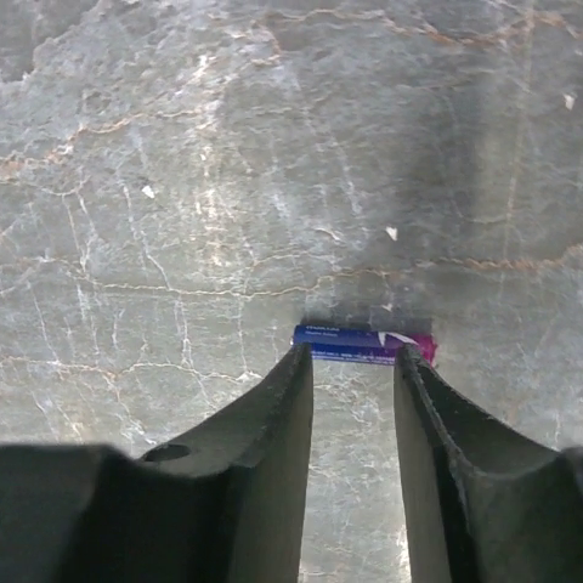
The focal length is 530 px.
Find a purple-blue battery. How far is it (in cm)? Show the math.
Location: (341, 345)
Opposite edges: (293, 340), (435, 352)
Size in pixels = √((435 - 293)² + (352 - 340)²) = 143 px
Physical size ≈ 4.5 cm
Depth = focal length · physical size / size in pixels = 530 · 4.5 / 143 = 16.7 cm
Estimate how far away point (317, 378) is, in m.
0.177
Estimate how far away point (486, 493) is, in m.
0.044
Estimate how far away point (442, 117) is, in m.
0.137
